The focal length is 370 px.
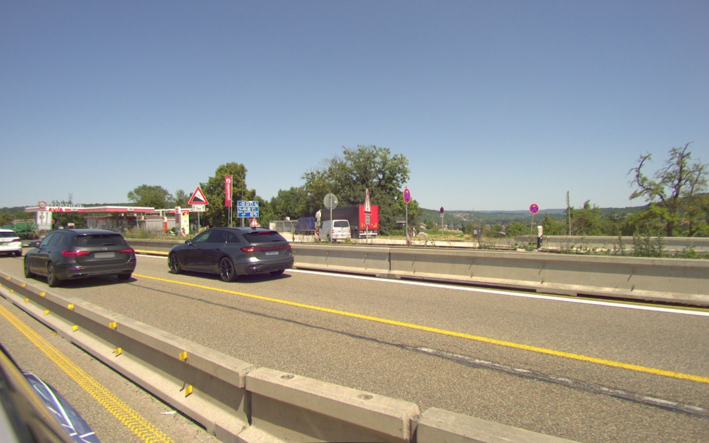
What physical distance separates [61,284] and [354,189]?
4792cm

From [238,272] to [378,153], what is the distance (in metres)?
55.6

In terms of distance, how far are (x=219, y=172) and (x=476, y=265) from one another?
5220cm

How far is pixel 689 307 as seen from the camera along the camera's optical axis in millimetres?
6235

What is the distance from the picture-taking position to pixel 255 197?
188 ft

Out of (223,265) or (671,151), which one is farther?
(671,151)

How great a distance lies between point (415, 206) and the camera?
212 ft

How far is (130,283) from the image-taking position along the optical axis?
392 inches

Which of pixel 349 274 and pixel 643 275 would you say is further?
pixel 349 274

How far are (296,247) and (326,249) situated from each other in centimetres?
162

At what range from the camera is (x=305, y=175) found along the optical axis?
73.2 m

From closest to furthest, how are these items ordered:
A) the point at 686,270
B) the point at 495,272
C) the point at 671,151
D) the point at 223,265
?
the point at 686,270 < the point at 495,272 < the point at 223,265 < the point at 671,151

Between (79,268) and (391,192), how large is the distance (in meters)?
55.3

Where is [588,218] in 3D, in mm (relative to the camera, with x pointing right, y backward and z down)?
(35403, -54409, -207)

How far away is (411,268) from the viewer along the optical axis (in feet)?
31.4

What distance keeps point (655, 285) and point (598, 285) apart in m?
0.85

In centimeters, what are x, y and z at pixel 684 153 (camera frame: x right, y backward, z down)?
(3191, -3502, -620)

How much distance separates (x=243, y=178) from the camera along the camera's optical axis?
2244 inches

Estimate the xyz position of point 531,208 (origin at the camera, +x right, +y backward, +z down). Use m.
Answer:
(13.81, -27.91, -0.89)

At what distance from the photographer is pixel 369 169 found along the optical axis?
201 feet

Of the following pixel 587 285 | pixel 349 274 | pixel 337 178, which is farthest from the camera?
pixel 337 178

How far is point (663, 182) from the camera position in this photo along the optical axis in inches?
1412

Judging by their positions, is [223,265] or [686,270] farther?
[223,265]
